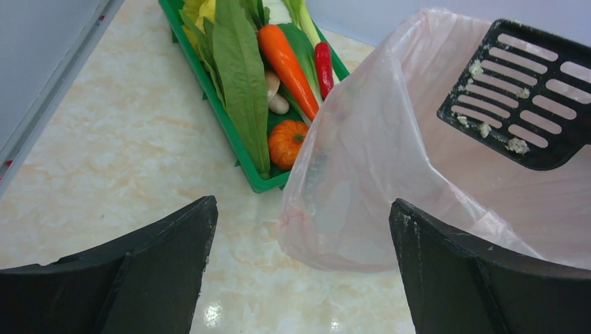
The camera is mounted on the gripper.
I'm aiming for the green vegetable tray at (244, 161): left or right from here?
left

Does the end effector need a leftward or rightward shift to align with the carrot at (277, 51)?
left

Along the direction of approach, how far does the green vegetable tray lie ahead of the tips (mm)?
174

